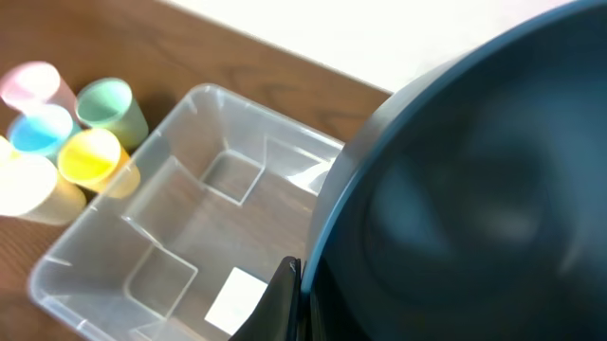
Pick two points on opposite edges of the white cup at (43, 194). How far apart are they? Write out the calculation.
True span ~ 8.2 cm
Endpoints: (43, 157), (43, 222)
Span in pixels = 222 - 157 = 65 px
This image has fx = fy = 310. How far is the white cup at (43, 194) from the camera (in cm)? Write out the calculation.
Depth = focal length * true span / span in pixels = 310 * 8.2 / 65 = 39.1 cm
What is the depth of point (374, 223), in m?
0.135
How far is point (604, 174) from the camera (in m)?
0.132
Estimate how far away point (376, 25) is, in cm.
43.5
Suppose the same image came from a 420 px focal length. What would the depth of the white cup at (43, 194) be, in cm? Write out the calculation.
Depth = focal length * true span / span in pixels = 420 * 8.2 / 65 = 53.0 cm
